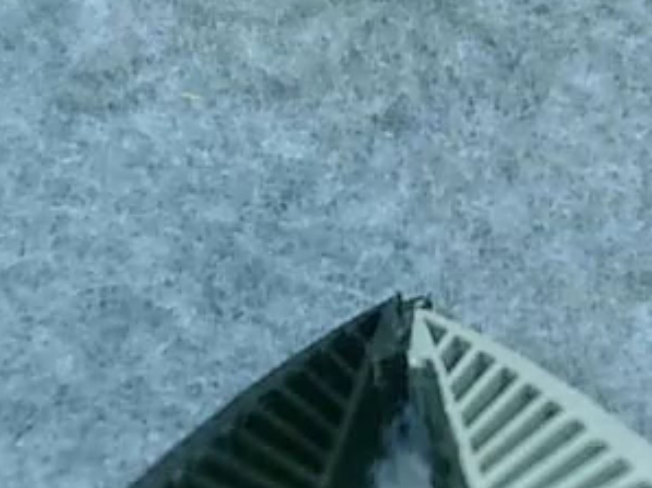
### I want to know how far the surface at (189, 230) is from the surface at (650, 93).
Approx. 6.6 cm

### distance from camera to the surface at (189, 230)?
Approx. 14.0 cm

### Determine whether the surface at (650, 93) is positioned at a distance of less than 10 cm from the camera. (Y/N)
N

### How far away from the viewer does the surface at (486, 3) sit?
Approx. 13.2 cm

